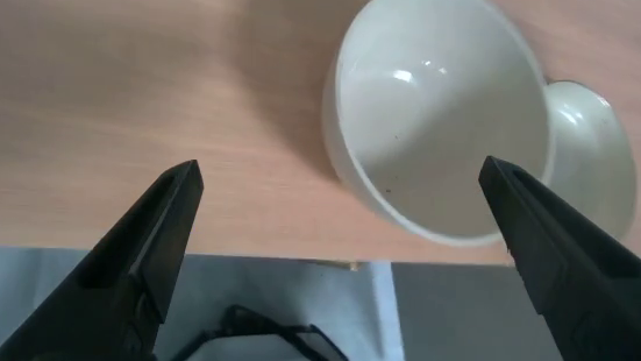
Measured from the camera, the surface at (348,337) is 107.7 cm away.
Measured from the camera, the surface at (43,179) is 16.4 cm away.
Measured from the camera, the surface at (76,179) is 16.9 cm away.
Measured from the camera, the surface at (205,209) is 19.1 cm away.
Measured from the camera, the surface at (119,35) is 19.0 cm away.
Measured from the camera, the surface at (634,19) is 42.5 cm away.
